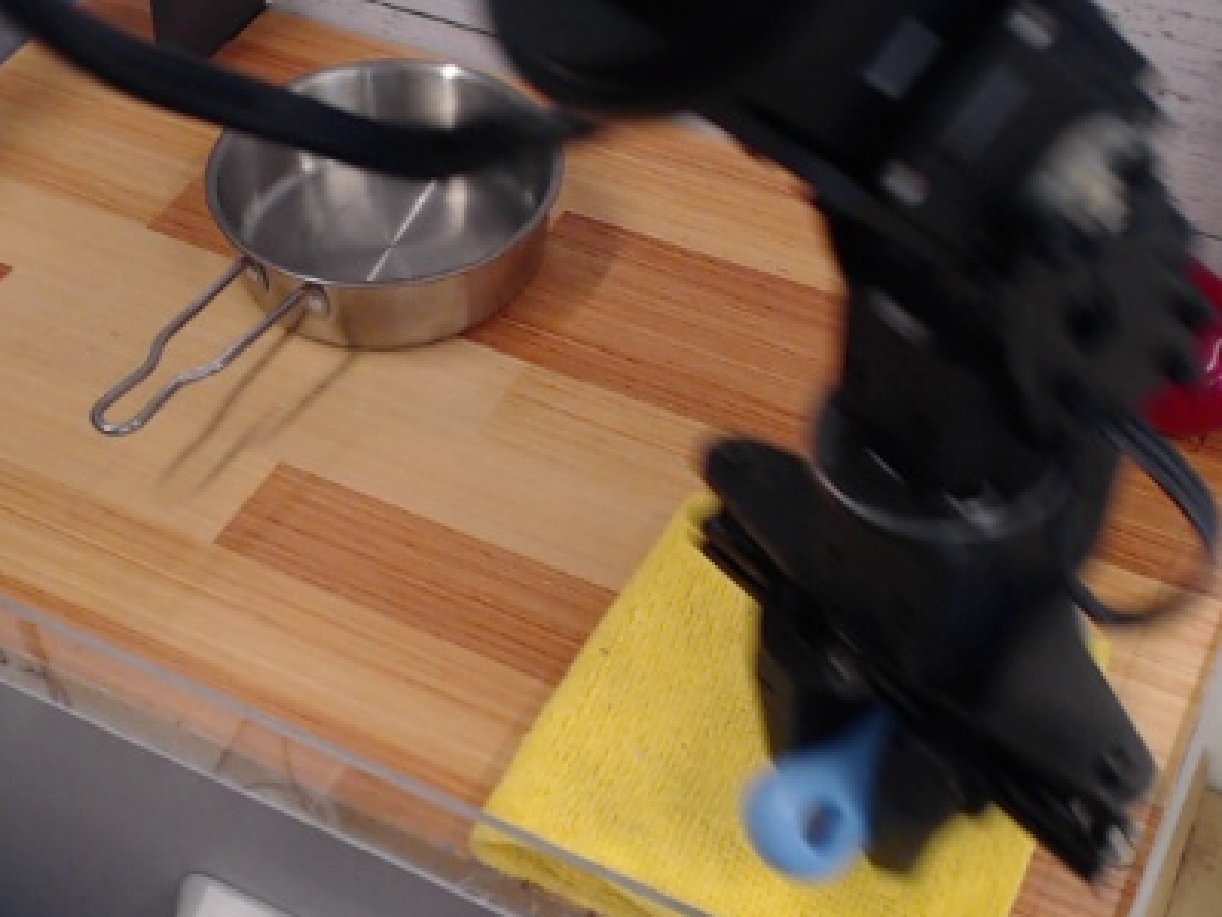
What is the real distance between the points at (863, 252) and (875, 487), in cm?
3.8
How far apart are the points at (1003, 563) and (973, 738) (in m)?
0.037
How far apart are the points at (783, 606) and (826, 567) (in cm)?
2.5
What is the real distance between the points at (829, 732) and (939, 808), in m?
0.044
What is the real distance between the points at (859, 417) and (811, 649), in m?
0.068
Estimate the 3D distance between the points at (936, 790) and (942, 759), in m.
0.007
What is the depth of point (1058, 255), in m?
0.236
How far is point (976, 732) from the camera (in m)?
0.324
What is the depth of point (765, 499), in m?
0.346
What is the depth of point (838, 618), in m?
0.327
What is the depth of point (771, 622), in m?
0.347
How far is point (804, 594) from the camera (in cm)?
34.8
